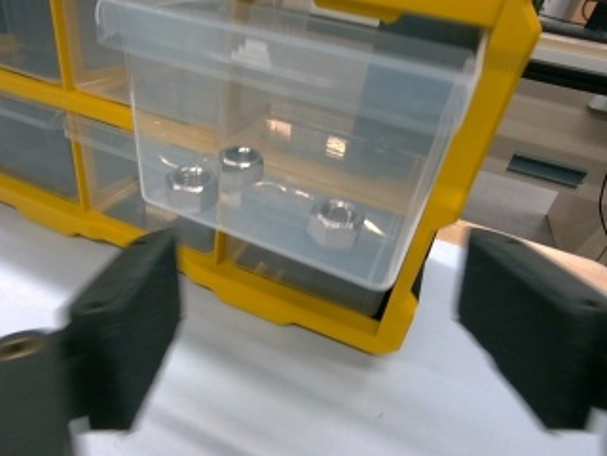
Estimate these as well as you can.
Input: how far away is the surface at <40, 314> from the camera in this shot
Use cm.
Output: I'd estimate 25.9 cm.
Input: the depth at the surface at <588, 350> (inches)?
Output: Approximately 2.6 in.
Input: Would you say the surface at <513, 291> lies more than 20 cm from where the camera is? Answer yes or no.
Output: no
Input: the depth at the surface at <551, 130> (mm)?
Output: The depth is 1261 mm.
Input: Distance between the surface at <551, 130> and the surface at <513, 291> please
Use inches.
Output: It comes to 55.4 in.
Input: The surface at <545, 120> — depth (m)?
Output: 1.254 m, roughly.
